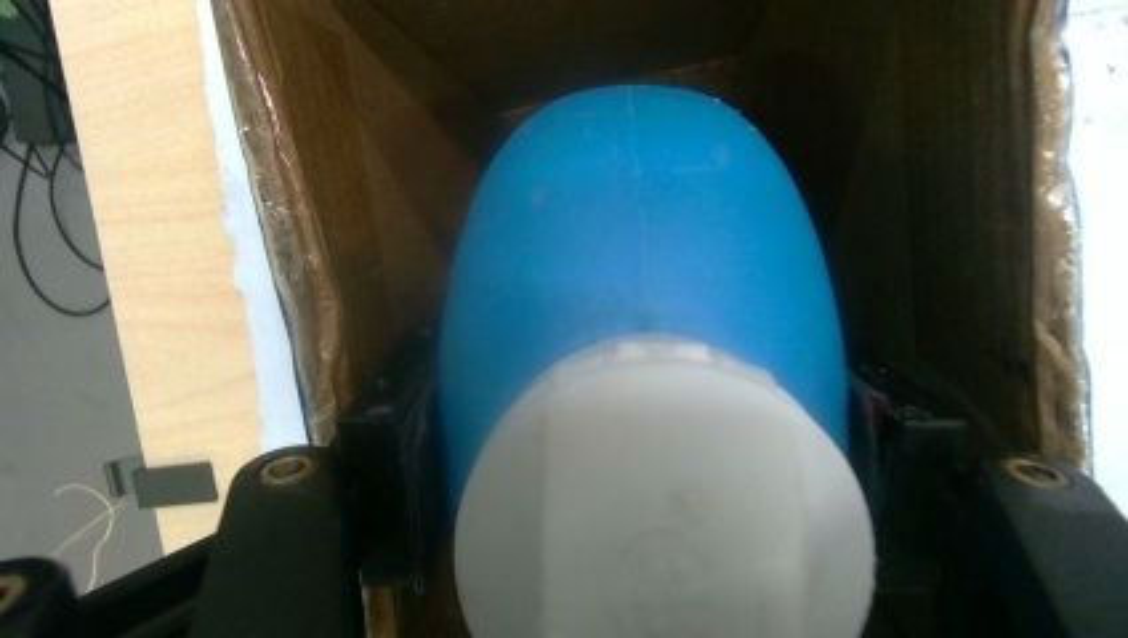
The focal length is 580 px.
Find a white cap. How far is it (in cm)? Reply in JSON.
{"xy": [663, 519], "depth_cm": 5.4}
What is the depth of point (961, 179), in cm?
8.3
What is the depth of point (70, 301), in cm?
103.4
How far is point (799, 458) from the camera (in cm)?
5.7
